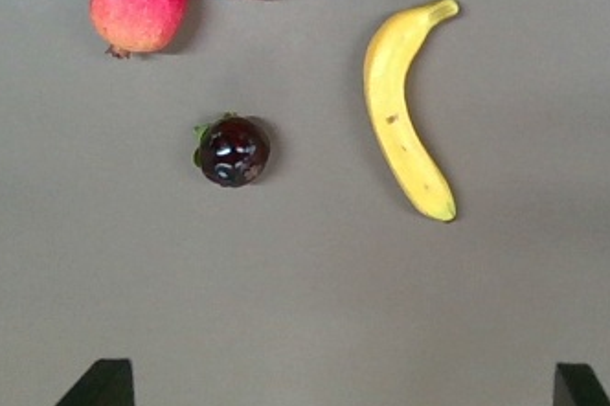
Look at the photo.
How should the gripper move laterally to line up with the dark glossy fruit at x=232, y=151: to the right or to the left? Left.
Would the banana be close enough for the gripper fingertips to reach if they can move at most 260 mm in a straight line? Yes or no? No.
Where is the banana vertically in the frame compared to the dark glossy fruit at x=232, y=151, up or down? Up.
